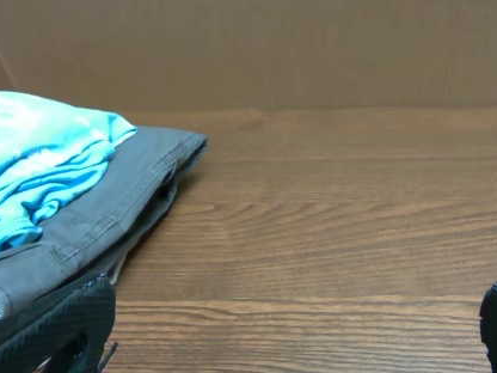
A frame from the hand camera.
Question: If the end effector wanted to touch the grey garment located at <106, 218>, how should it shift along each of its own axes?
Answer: The gripper should go 6 in left, 4 in down and 7 in forward.

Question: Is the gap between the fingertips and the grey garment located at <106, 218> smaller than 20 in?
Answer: Yes.

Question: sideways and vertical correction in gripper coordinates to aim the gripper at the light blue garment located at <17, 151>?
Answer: Go 9 in left and 2 in down.

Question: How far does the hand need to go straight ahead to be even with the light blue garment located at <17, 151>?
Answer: 8 in forward.

